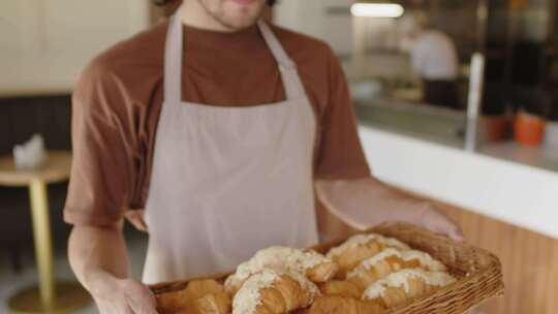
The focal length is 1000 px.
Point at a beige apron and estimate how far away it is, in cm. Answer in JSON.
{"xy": [228, 175], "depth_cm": 176.0}
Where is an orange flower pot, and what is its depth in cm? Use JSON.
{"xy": [528, 129], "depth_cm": 313.8}
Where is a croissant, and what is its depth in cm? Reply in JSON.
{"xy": [283, 263], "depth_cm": 149.3}
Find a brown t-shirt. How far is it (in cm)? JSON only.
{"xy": [205, 80], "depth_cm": 175.0}
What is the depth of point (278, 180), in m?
1.81
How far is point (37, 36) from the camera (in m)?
4.18
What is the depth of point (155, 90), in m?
1.71
